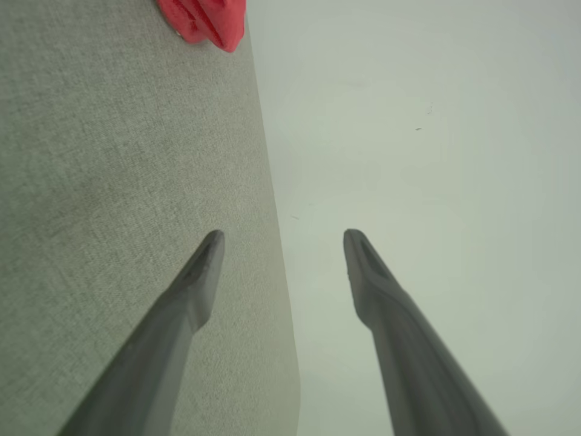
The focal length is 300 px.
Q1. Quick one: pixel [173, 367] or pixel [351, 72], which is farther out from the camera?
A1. pixel [351, 72]

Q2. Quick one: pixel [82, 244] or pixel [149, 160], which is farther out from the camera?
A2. pixel [149, 160]

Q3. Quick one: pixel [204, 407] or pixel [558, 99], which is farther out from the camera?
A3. pixel [558, 99]

